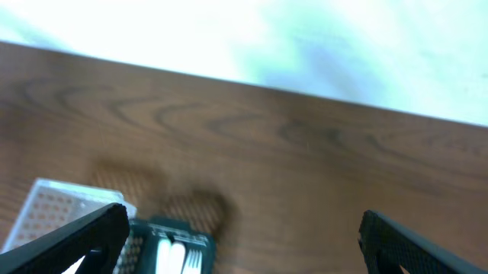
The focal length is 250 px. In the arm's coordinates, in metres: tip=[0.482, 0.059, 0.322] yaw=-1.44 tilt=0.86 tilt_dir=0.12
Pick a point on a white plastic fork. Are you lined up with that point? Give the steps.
White plastic fork: pixel (194, 261)
Spot straight below the gripper: (240, 243)
Error right in the image: about -0.071 m
Error up in the image: about -0.026 m
Image right, in the arm's axes = (cos(yaw), sin(yaw)) = (cos(-1.44), sin(-1.44)) = (0.130, -0.991)
Image up, in the arm's axes = (-sin(yaw), cos(yaw)) = (0.991, 0.130)
Move = error right * image right + error up * image up = -0.071 * (0.130, -0.991) + (-0.026) * (0.991, 0.130) = (-0.035, 0.067) m
Target = tip + move = (0.482, 0.059) + (-0.035, 0.067) = (0.447, 0.126) m
Length of the move = sqrt((-0.035)^2 + 0.067^2) = 0.076 m
Lined up (within 0.02 m)? 0.076 >= 0.02, so no
